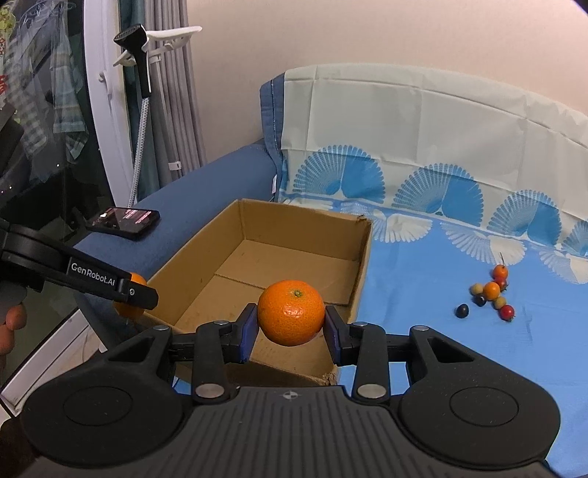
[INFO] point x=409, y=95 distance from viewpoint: 0.597 metres
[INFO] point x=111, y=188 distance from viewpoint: 1.004 metres
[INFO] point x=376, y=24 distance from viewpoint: 0.618 metres
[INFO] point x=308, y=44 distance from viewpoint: 0.738 metres
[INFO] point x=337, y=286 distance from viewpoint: 0.487 metres
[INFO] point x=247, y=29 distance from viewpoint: 0.773 metres
